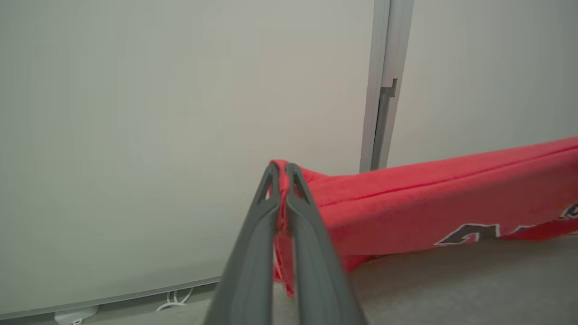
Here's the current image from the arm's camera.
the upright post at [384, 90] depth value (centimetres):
40.5
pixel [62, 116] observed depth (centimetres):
33.7
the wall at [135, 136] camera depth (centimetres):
36.9
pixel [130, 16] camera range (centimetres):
29.6
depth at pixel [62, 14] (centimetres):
28.1
